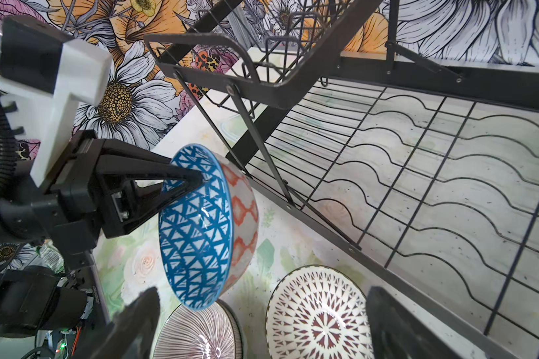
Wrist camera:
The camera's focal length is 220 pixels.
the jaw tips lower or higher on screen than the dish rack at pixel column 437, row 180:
lower
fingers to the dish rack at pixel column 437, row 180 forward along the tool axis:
181 mm
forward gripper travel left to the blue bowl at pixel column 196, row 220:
120 mm
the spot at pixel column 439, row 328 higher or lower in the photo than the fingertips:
lower
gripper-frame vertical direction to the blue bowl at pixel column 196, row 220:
down
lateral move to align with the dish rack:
222 mm right
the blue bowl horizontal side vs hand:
left
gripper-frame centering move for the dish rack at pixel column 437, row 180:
222 mm right / 44 mm down
